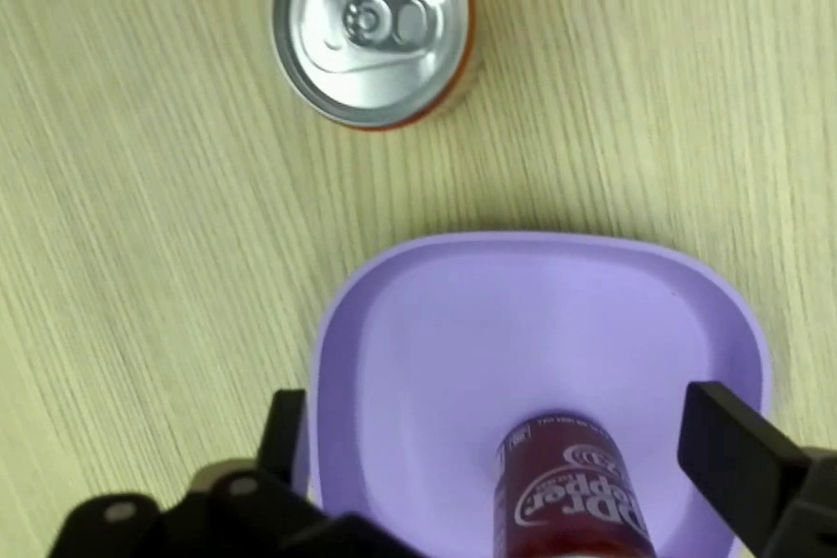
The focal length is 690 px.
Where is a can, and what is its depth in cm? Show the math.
Position in the image: (377, 55)
Edges: (281, 65), (474, 65)
Size in the image = 474 - 281 = 193 px
Real size ≈ 5.4 cm
Depth = focal length · real size / size in the image = 690 · 5.4 / 193 = 19.3 cm
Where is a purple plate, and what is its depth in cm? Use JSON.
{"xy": [491, 329], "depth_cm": 31.0}
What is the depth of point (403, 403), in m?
0.329
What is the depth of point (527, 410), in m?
0.318
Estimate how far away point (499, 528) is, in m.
0.257
